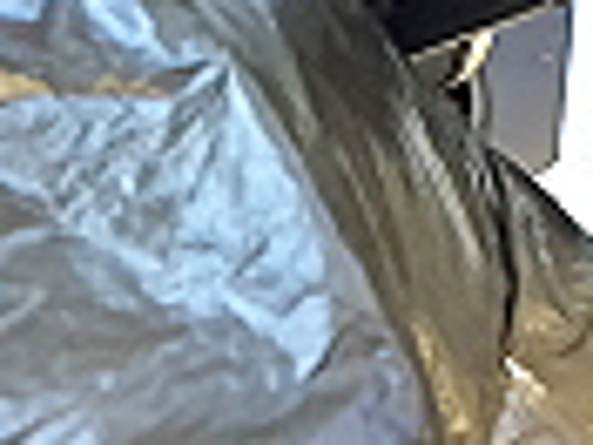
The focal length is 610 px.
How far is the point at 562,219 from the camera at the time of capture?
18.9cm

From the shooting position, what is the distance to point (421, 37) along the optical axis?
0.249m

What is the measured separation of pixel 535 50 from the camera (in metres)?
0.598

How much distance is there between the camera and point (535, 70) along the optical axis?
1.968 ft

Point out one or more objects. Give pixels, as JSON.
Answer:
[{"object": "trash bag", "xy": [124, 246]}]
